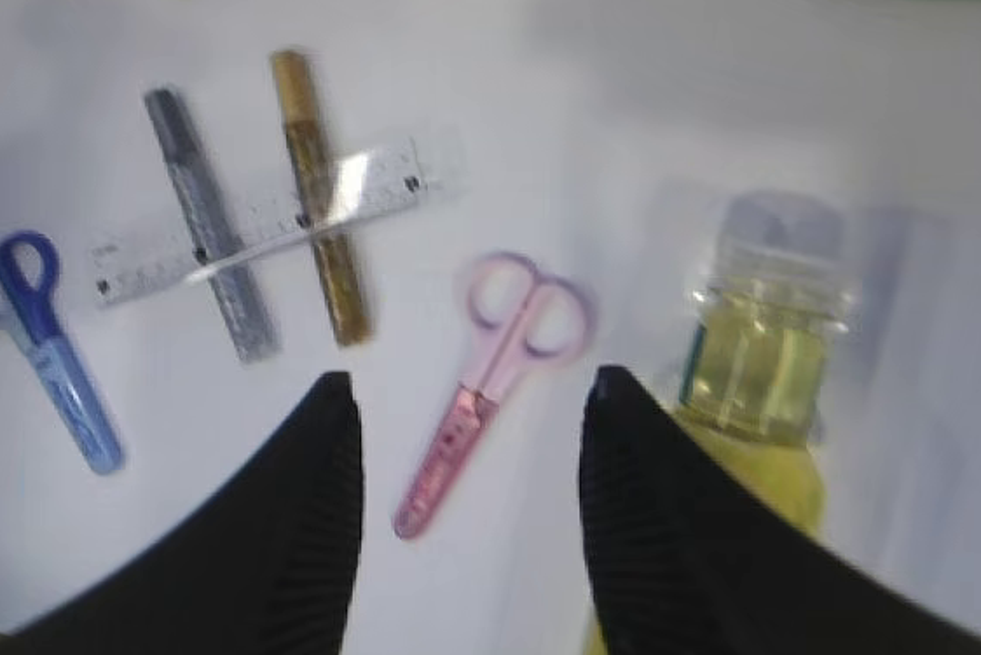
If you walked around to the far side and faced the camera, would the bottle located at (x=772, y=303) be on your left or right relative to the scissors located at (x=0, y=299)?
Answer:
left
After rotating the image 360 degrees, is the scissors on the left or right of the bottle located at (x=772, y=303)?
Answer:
left
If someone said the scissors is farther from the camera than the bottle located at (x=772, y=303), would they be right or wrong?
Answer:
right
